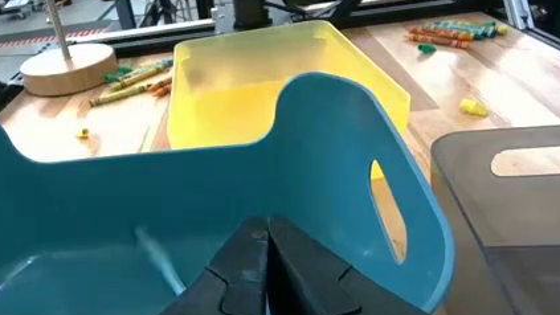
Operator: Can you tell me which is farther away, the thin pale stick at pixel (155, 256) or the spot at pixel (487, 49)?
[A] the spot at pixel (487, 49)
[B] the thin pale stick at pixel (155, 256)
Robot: A
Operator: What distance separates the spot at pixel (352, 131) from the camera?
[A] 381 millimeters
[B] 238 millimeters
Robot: B
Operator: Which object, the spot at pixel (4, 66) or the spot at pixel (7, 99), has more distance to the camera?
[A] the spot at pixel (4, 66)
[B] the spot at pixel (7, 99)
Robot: A
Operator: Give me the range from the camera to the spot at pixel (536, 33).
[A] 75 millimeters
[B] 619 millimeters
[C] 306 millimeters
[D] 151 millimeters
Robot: B
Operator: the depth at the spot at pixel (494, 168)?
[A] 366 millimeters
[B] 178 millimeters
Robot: A
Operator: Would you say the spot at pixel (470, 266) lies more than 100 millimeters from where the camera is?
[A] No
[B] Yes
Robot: B
